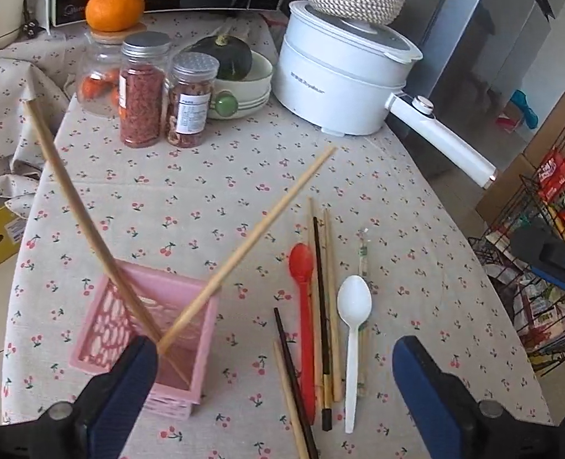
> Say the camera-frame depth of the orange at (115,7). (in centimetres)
33.6 centimetres.
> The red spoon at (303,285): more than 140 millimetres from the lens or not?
Yes
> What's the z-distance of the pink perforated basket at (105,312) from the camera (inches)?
I'd estimate 7.5 inches.
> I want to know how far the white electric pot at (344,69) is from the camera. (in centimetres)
Depth: 46.0 centimetres.
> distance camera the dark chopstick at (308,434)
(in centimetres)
Roughly 24.3 centimetres from the viewpoint.
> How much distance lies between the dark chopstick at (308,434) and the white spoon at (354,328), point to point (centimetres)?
Straight line: 11.5 centimetres.
